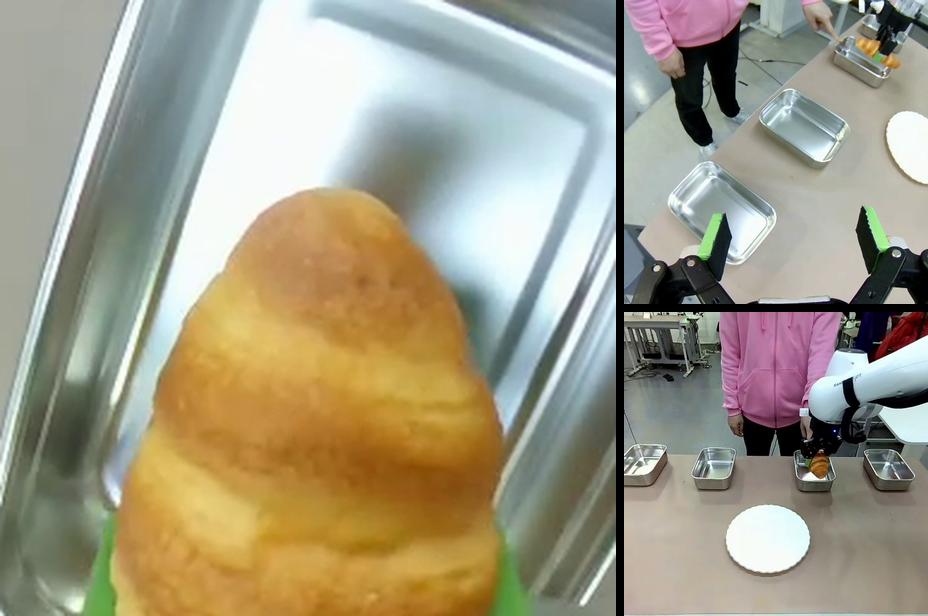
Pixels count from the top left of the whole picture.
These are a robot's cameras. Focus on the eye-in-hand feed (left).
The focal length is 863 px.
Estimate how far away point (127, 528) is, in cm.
10.8
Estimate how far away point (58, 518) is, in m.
0.210
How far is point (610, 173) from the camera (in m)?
0.194
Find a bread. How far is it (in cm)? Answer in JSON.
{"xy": [310, 517], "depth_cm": 9.9}
